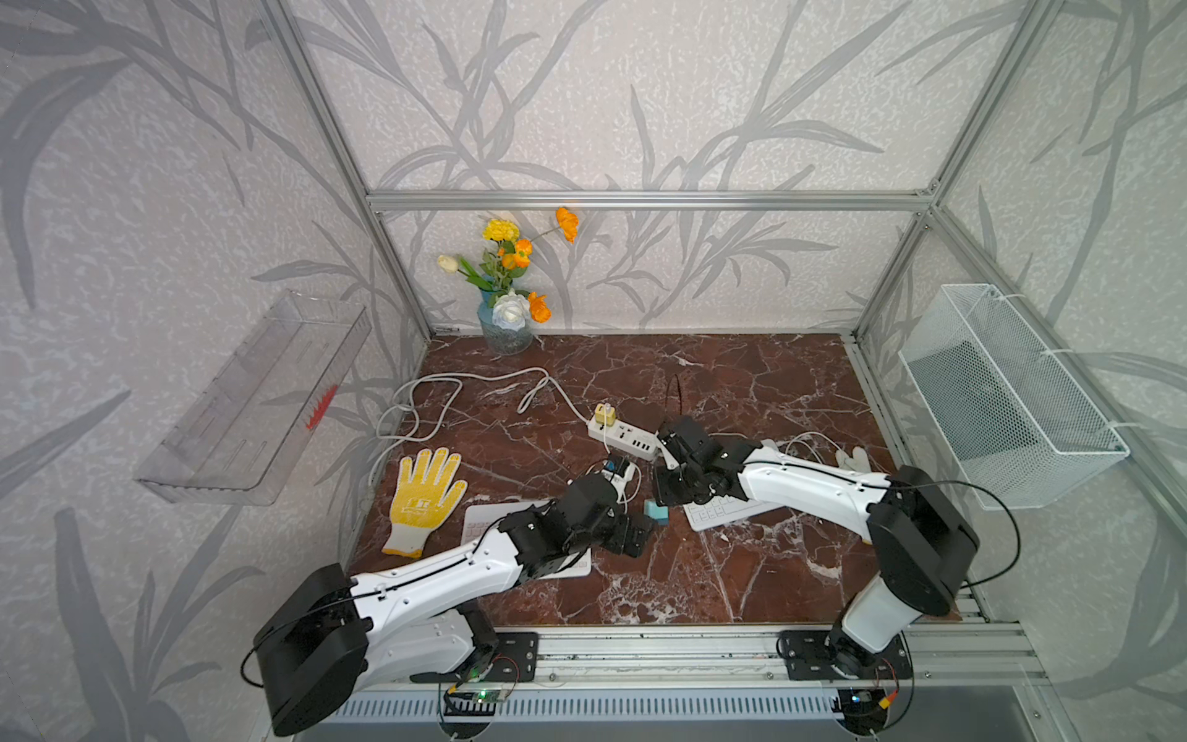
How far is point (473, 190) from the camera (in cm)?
96.1
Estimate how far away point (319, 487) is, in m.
0.85
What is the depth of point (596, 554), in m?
0.86
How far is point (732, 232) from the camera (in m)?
1.05
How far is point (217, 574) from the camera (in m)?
0.64
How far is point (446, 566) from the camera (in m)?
0.50
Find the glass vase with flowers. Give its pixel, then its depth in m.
(507, 315), 0.901 m
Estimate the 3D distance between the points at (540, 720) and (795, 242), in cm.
105.8
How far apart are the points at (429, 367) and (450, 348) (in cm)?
7.6
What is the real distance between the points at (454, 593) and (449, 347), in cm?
82.2
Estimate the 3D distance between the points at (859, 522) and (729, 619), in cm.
41.0
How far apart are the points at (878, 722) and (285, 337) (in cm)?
113.9
